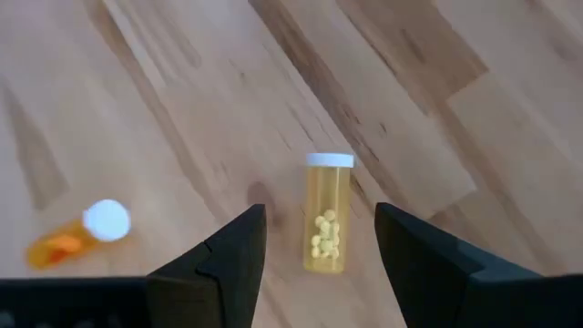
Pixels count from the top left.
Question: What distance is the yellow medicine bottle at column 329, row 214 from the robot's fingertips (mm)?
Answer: about 62 mm

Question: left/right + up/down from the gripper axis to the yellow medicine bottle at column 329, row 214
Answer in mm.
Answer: 8 mm to the right, 31 mm down

